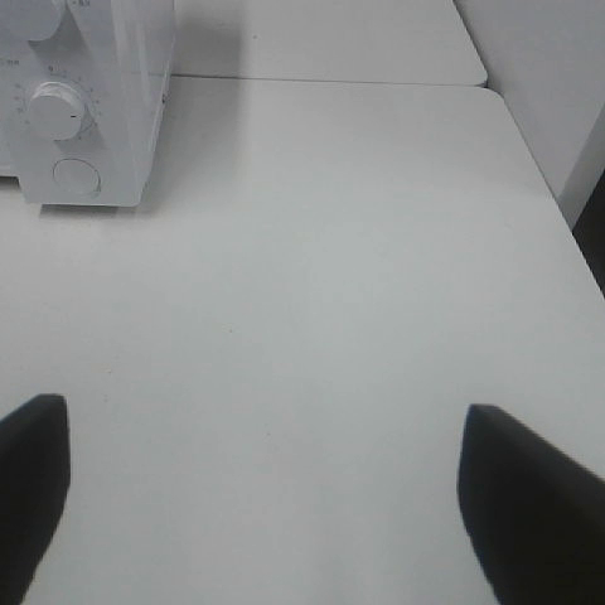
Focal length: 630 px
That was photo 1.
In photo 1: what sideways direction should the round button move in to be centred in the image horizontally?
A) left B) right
B)

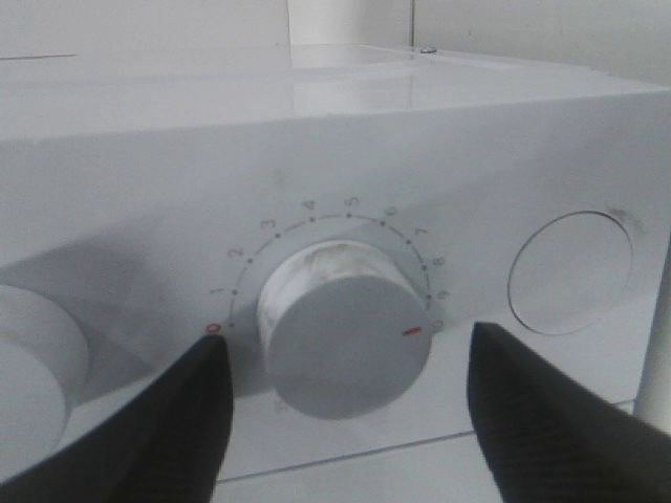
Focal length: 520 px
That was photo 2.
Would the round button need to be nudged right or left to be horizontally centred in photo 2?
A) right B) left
B)

